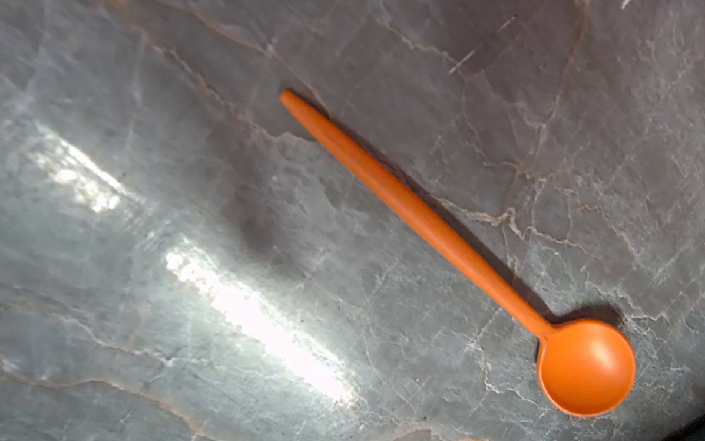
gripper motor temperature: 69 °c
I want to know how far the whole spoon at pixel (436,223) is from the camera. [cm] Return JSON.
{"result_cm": 12.9}
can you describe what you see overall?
an orange spoon with a long handle and a round bowl is lying on a grey veined surface. there's a bright streak of reflected light on the left, and the spoon casts a dark shadow along its handle.
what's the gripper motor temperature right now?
the gripper motor is at 69 °c.
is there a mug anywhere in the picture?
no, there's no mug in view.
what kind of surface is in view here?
it's a grey, stone-look surface with pale and brownish veins running through it.
